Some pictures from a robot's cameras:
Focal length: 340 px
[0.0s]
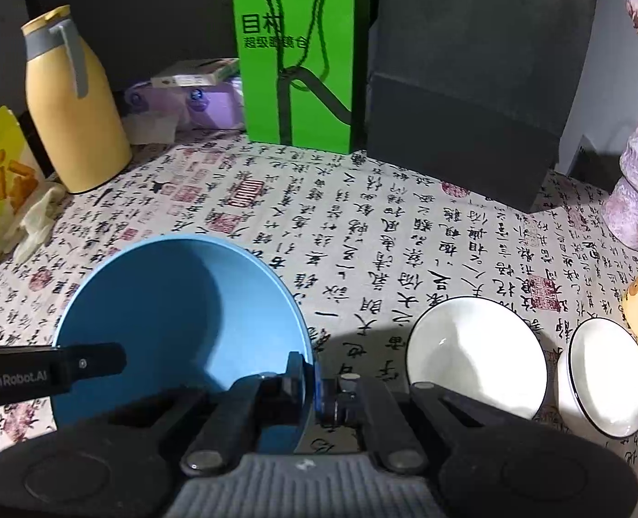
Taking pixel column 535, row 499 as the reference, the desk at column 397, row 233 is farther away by 350 mm.
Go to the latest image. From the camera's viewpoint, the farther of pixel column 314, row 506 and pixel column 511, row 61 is pixel column 511, row 61.
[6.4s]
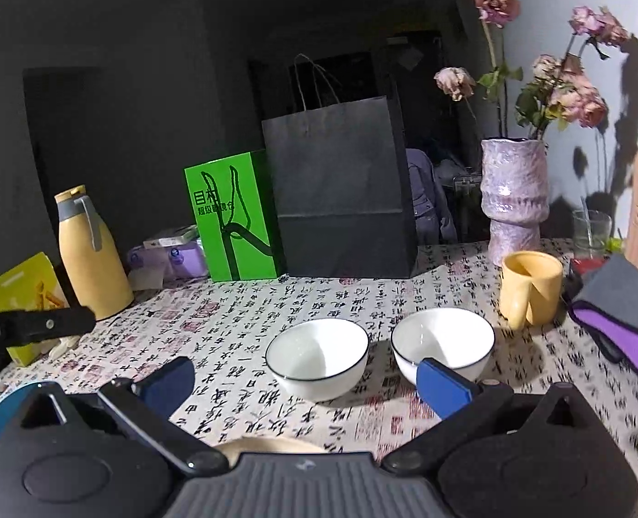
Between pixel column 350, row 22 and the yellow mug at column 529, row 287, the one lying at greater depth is pixel column 350, row 22.
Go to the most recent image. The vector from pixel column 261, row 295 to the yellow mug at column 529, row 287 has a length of 480 mm.
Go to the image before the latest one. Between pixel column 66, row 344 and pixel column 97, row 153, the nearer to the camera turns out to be pixel column 66, row 344.
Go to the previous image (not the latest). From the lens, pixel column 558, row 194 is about 452 mm away.
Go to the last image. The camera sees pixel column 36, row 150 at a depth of 2124 mm.
